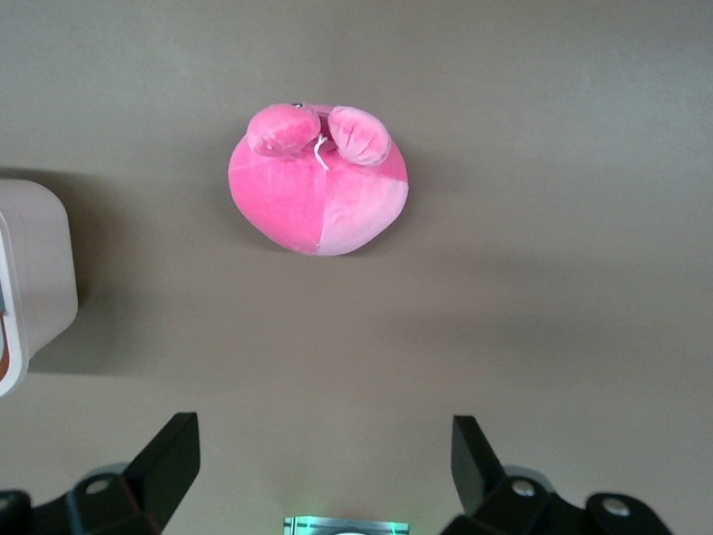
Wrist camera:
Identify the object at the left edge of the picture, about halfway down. It is a white container with rounded corners, only partly in view.
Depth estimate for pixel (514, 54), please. 0.49 meters
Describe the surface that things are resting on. It is a plain, smooth grey surface.
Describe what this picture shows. A round pink plush toy sits on a plain grey surface, with part of a white container at the left and black gripper fingers at the bottom.
